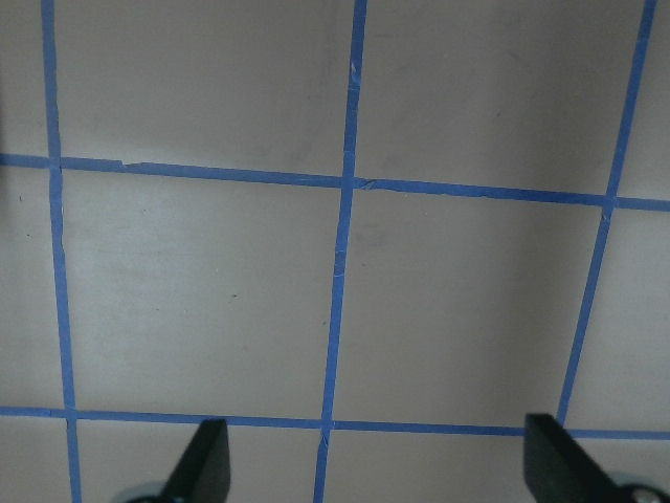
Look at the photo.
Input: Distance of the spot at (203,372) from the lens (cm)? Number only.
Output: 46.1
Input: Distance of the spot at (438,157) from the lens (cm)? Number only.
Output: 42.4
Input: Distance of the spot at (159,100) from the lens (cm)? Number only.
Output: 39.9
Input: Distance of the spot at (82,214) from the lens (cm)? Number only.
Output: 41.8
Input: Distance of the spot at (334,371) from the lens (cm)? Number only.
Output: 46.9
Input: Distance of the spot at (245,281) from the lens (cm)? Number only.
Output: 44.1
